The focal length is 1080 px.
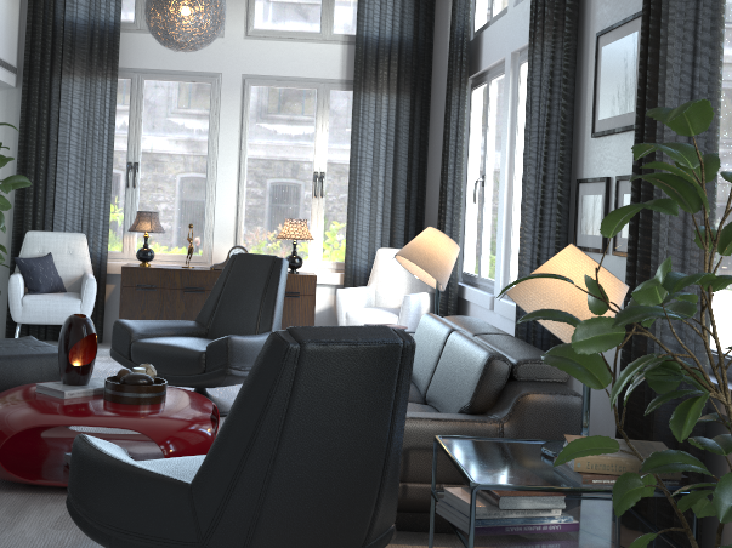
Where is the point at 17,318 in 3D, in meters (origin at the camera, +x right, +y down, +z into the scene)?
(-2.36, 0.30, 7.20)

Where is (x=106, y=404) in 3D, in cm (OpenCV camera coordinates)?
(-99, 50, 408)

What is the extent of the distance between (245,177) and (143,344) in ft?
9.35

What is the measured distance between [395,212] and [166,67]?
2.06 meters

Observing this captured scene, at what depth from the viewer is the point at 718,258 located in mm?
3679

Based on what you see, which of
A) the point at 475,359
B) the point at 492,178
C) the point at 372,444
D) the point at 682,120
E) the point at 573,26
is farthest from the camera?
the point at 492,178

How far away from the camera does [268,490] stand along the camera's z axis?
2479 mm

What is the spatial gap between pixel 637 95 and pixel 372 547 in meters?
2.02

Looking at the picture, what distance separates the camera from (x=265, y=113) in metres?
8.13

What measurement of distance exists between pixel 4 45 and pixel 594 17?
443 cm

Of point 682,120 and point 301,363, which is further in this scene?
point 301,363

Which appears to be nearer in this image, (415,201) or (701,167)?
(701,167)

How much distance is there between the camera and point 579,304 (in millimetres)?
3071

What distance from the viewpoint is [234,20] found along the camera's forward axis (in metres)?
8.04

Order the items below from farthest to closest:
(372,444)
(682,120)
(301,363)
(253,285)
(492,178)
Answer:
(492,178) → (253,285) → (372,444) → (301,363) → (682,120)

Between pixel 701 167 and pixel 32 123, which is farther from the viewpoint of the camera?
pixel 32 123

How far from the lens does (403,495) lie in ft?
11.5

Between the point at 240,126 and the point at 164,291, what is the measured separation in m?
1.42

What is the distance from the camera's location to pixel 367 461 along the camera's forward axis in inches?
102

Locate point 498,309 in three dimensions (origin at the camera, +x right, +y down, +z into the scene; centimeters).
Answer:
(77, 21, 643)

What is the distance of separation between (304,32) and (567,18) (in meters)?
3.45

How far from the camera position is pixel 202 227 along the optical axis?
8139 millimetres

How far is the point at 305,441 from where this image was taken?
8.11ft
